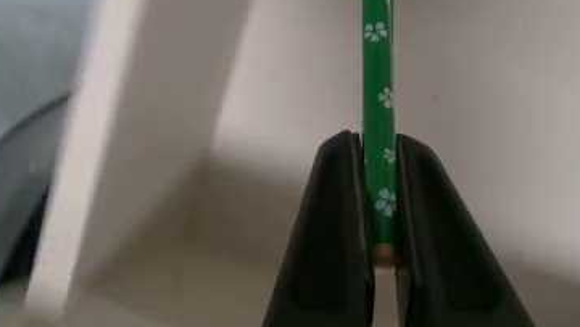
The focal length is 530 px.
**So how far away from us is pixel (495,15) in this picture? Reply in plain English.**
Somewhere near 31.9 cm.

**closer one? pixel (15,224) / pixel (537,87)
Reply in plain English.**
Looks like pixel (537,87).

**How far away does pixel (92,274) sit from the point where this was shot? Reply in plain English.**
Looks like 27.3 cm.

